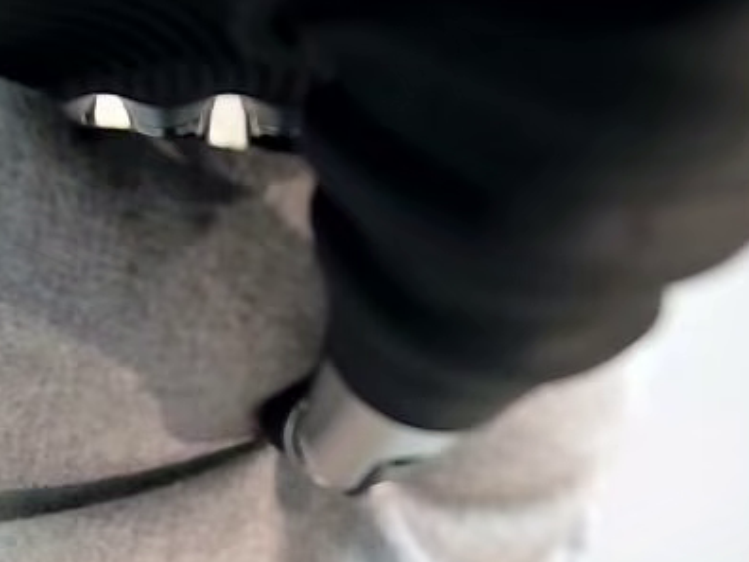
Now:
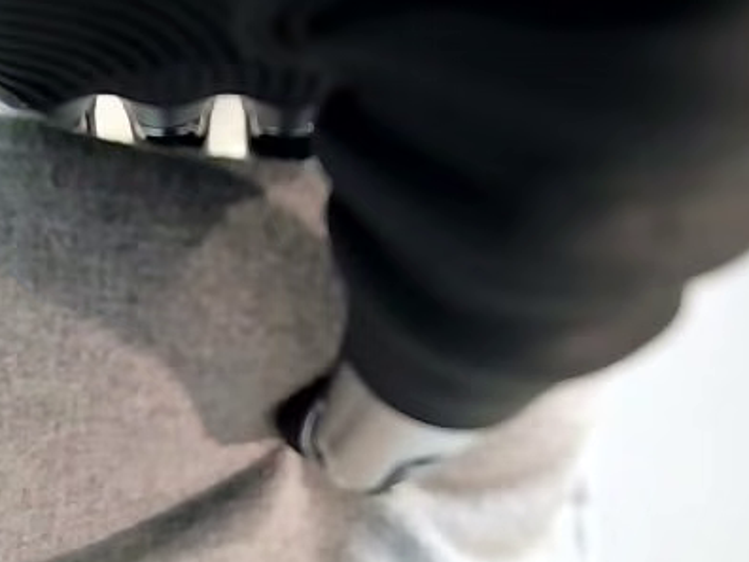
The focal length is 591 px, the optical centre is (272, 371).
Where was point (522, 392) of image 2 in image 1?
on the gripper
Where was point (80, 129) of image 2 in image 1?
on the gripper
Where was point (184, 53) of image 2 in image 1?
on the gripper
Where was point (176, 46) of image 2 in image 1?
on the gripper
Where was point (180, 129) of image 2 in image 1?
on the gripper
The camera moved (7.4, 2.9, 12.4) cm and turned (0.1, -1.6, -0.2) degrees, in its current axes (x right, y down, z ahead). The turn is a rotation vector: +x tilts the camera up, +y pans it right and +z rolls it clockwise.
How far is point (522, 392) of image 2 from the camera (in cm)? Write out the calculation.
In image 1: it moves with the camera, so can't triangulate
Depth by eye ~ 7.4 cm
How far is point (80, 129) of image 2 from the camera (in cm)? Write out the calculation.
In image 1: it moves with the camera, so can't triangulate
Depth by eye ~ 11.4 cm
